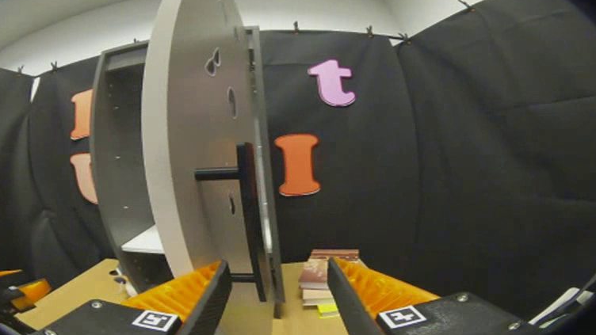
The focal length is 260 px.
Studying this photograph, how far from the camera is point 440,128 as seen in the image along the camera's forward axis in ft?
3.717

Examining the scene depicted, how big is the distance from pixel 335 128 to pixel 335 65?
376 mm

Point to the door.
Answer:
(189, 176)

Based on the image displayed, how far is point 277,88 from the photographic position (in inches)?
43.80

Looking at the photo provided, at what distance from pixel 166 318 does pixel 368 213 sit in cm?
119.7

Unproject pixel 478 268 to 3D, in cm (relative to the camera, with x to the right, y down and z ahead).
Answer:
(85.4, 52.1, 86.8)

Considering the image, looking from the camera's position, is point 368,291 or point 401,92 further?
point 401,92

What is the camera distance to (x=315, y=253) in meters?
0.992

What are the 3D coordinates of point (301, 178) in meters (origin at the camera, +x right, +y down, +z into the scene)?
(0.017, 0.056, 1.121)

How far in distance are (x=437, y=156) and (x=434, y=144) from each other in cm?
7.1

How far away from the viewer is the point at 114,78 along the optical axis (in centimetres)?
50.7

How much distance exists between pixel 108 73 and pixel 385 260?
4.763 ft

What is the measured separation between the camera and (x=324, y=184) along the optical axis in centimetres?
114.5

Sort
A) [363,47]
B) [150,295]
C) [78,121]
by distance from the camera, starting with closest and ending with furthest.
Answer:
[150,295], [78,121], [363,47]

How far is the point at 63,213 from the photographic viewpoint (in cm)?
85.5

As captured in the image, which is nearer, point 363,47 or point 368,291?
point 368,291

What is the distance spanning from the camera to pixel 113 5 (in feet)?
4.264

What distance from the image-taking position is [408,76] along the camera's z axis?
130.2cm
